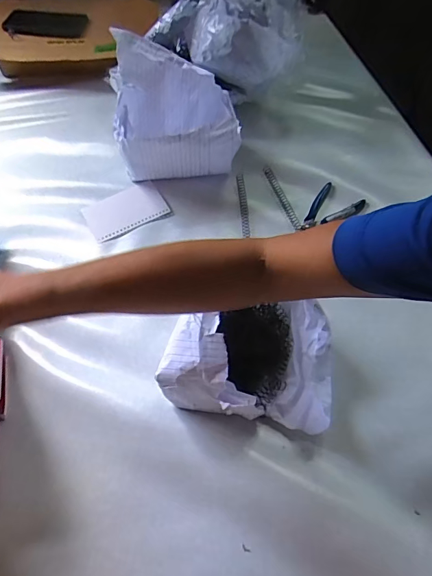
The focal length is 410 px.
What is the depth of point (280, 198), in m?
0.678
